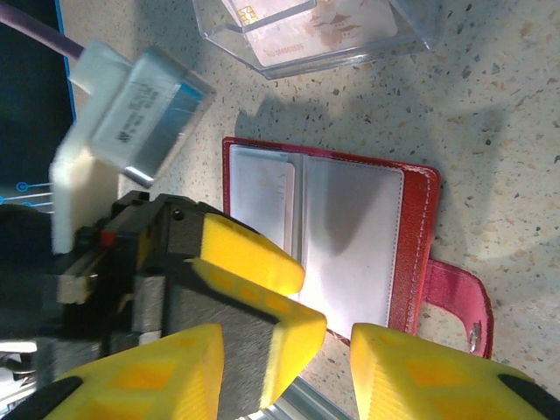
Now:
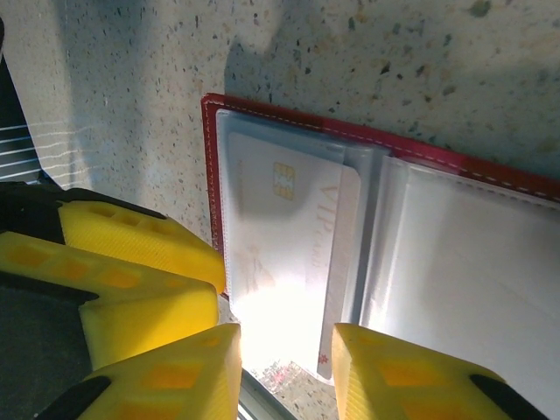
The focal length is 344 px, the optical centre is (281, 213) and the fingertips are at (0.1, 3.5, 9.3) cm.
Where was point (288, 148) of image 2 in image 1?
[264, 158]
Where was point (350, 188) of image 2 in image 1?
[290, 173]
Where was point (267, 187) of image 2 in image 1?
[253, 181]
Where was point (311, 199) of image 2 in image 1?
[273, 183]
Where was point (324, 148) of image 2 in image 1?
[279, 155]
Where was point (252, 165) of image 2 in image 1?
[247, 170]
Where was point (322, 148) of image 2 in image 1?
[278, 155]
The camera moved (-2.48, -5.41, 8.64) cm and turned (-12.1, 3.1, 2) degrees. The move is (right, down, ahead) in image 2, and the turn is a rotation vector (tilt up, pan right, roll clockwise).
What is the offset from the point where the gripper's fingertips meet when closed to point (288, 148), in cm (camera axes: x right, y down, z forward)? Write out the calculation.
Same point in image 1: (264, 158)
Lens distortion: small
Without the rotation = (264, 158) rotated by (12.1, -3.1, -2) degrees = (240, 80)
Disparity in y = 80 - 148 = -68 px
Pixels from centre = 80 - 213 = -133 px
Depth = (focal length * move down - pixels from centre * move ahead) / disparity = (344 * (-5.41) - (-133) * 8.64) / (-68) = (-1861.04 - (-1149.12)) / (-68) = -711.92 / (-68) = 10.5 cm
Right of the camera = (x - centre x) * depth / focal length = (288 - 281) * 10.5 / 344 = 0.2 cm
Down from the camera = (y - centre y) * depth / focal length = (148 - 213) * 10.5 / 344 = -2.0 cm
From the fingertips = (right, down, depth) - fingertips = (0.2, -2.0, 10.5) - (0.1, 3.5, 9.3) = (0.1, -5.5, 1.2) cm
Would closing now pinch that exact spot? no
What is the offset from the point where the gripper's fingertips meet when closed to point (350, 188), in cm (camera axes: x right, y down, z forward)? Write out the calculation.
Same point in image 1: (290, 173)
Lens distortion: small
Without the rotation = (290, 173) rotated by (12.1, -3.1, -2) degrees = (269, 96)
Disparity in y = 96 - 188 = -92 px
Pixels from centre = 96 - 213 = -117 px
Depth = (focal length * move down - pixels from centre * move ahead) / disparity = (344 * (-5.41) - (-117) * 8.64) / (-92) = (-1861.04 - (-1010.88)) / (-92) = -850.16 / (-92) = 9.2 cm
Right of the camera = (x - centre x) * depth / focal length = (350 - 281) * 9.2 / 344 = 1.8 cm
Down from the camera = (y - centre y) * depth / focal length = (188 - 213) * 9.2 / 344 = -0.7 cm
From the fingertips = (right, down, depth) - fingertips = (1.8, -0.7, 9.2) - (0.1, 3.5, 9.3) = (1.7, -4.2, -0.1) cm
Would closing now pinch that exact spot? no
